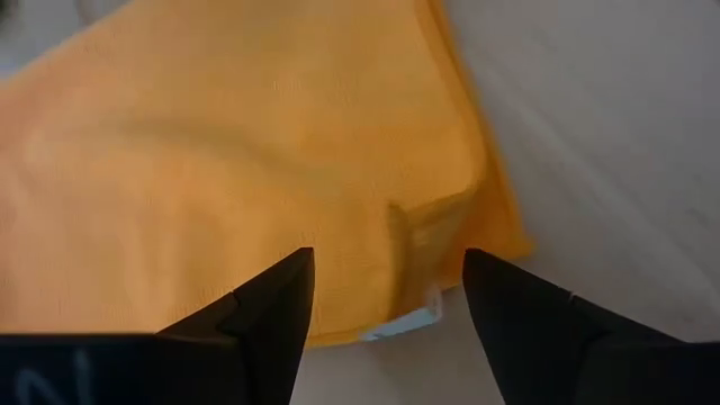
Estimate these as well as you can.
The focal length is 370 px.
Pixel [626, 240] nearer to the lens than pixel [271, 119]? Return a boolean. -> True
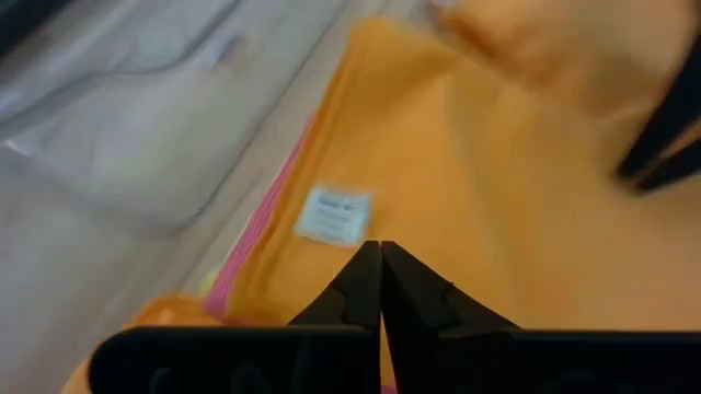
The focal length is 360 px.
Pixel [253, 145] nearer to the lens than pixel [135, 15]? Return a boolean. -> True
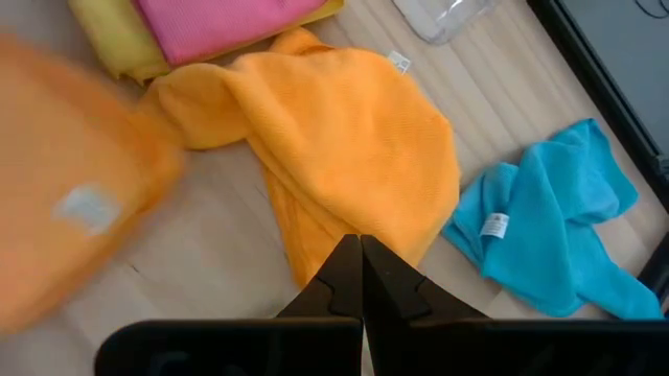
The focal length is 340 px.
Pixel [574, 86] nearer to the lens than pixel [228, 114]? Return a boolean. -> False
